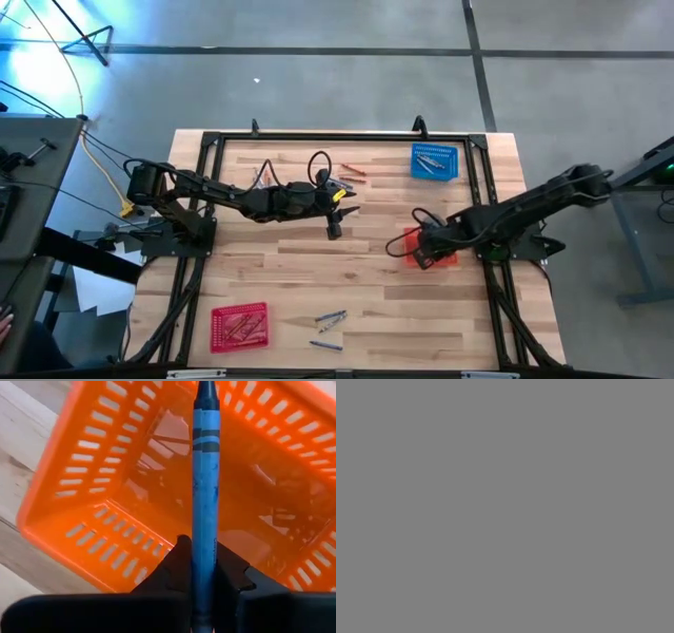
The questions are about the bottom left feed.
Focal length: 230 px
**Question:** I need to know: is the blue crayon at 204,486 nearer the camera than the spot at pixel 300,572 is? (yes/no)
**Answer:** Yes.

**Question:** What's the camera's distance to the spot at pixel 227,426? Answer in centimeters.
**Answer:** 12.7 cm.

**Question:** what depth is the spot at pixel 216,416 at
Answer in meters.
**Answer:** 0.066 m.

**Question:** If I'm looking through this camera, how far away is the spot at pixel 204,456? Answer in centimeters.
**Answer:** 6.7 cm.

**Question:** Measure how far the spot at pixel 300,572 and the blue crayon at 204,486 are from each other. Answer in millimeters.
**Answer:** 102 mm.

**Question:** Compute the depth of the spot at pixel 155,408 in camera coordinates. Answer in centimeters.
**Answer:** 13.0 cm.

